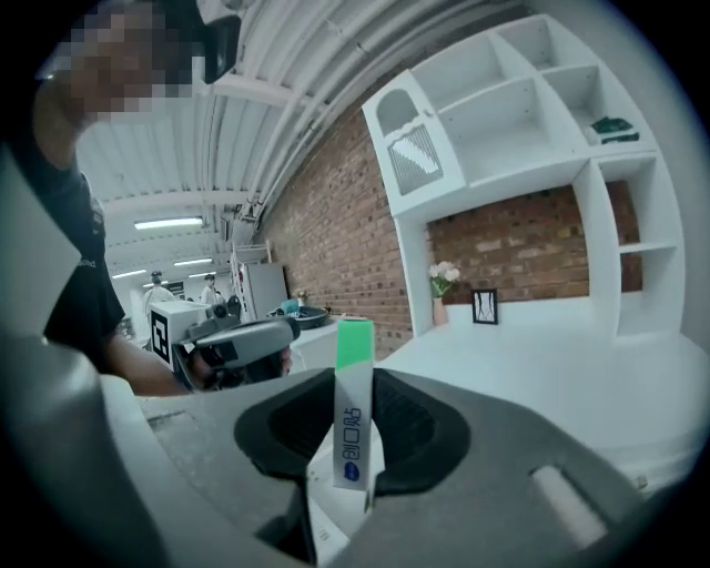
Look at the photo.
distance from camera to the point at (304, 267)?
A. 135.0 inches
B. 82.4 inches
B.
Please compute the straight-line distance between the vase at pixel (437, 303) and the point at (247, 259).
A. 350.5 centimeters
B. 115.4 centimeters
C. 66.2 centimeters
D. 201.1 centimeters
A.
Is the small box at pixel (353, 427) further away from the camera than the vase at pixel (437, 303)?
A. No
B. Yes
A.
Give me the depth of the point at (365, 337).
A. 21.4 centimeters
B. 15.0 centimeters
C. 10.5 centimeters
C.
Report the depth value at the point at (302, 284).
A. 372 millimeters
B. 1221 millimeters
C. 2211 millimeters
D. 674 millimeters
C.
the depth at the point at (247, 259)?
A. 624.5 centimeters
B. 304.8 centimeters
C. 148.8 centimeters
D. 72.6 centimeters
B.
